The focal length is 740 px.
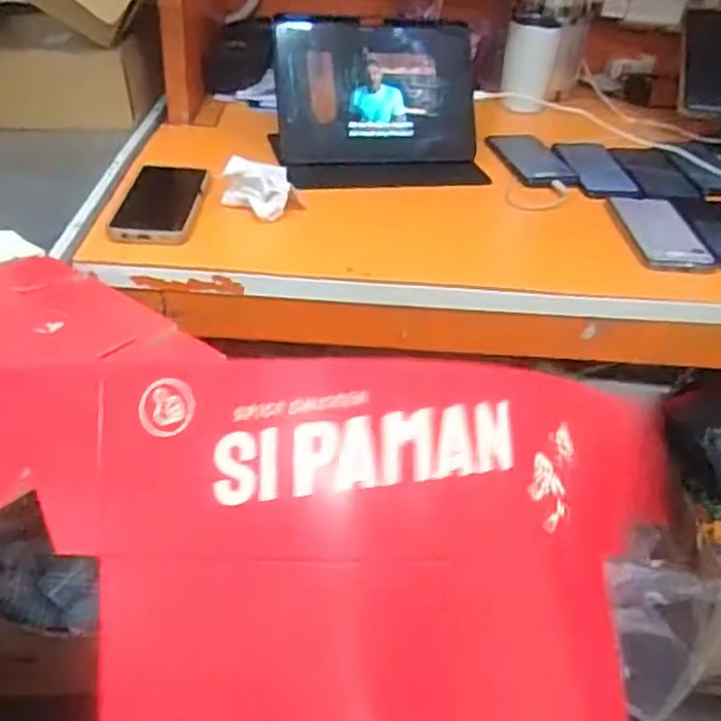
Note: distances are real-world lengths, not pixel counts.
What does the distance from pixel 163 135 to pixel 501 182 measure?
42.3 centimetres

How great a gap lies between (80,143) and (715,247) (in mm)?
773

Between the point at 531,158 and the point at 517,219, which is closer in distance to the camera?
the point at 517,219

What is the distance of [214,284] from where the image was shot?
700 millimetres

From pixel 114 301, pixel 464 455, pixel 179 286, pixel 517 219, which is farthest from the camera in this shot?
pixel 517 219

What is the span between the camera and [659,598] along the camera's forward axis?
3.056 feet

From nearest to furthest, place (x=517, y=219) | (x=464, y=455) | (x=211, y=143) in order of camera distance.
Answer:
(x=464, y=455) < (x=517, y=219) < (x=211, y=143)

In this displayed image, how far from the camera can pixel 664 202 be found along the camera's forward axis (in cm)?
87.1

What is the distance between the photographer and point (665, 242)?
793 mm

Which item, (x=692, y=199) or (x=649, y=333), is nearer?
(x=649, y=333)

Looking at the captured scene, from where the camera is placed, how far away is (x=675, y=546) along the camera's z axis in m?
1.084

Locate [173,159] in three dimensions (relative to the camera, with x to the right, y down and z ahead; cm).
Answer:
(-21.6, -23.2, 86.3)

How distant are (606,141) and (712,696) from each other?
2.613 feet

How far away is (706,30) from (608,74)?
0.686 feet

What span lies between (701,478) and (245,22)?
3.404ft

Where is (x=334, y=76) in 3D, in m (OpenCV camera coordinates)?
(-0.031, -0.347, 0.910)

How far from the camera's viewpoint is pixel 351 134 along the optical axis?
0.927m

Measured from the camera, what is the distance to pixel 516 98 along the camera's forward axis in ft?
3.720

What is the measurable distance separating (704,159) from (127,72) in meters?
0.769

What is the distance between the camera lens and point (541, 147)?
103.3 centimetres

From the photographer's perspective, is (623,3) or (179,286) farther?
(623,3)

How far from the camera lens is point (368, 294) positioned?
2.258 feet

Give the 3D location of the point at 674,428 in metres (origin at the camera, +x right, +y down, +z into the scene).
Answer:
(0.510, 0.110, 1.201)
